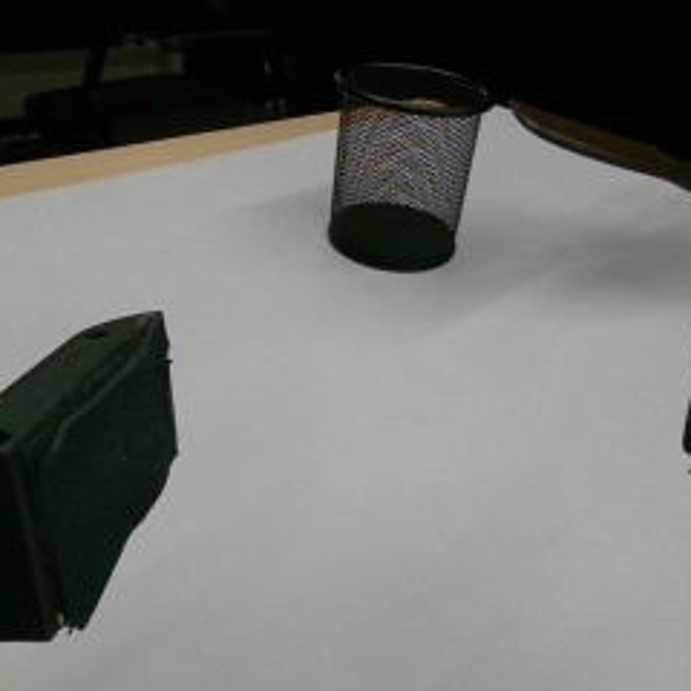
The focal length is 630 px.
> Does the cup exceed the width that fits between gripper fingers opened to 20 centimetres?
no
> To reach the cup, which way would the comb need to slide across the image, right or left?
left
